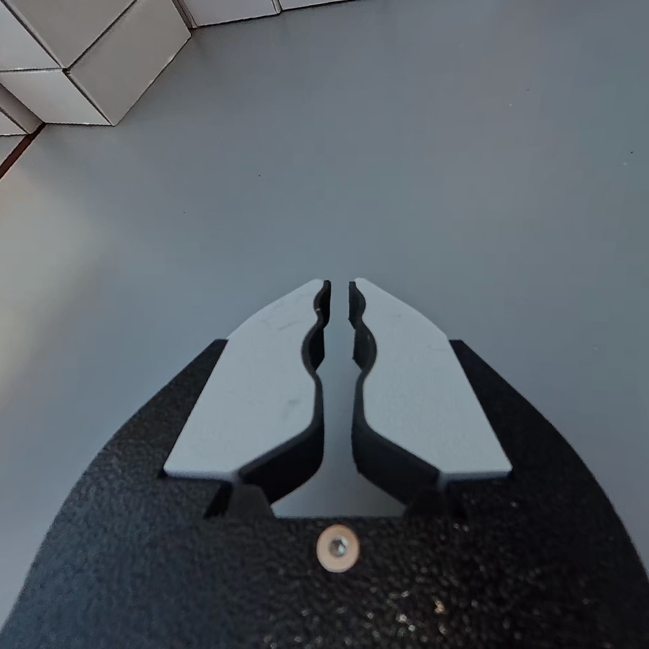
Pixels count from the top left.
From the viewpoint of this photo, the surface at (185,264) is 23.8 cm away.
Relative to the camera, the surface at (263,637) sits at a depth of 4.3 cm.
Measured from the camera, the farther of the surface at (613,433) and the surface at (142,182) is the surface at (142,182).
The range from the camera to the surface at (317,244) is 21.4 cm.
The camera depth at the surface at (332,150) is 24.8 cm.
The vector from the surface at (142,182) to the surface at (185,264) has a length of 11.1 cm.
The surface at (562,313) appears at a camera distance of 15.7 cm.
From the surface at (332,150) to the surface at (562,313) it is 18.6 cm.
